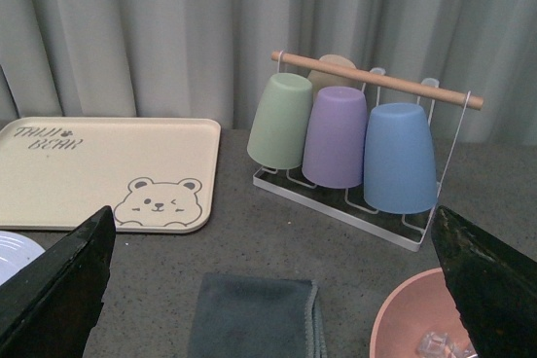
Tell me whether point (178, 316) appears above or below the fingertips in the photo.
Below.

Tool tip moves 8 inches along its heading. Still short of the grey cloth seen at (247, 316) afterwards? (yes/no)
No.

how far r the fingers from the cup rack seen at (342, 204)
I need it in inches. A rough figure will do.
17

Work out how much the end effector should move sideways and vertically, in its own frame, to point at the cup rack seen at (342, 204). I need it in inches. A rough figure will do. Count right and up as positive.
[5, -10]

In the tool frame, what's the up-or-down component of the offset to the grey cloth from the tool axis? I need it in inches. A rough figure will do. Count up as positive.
-10

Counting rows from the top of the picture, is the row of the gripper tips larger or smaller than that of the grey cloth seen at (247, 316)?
Smaller.

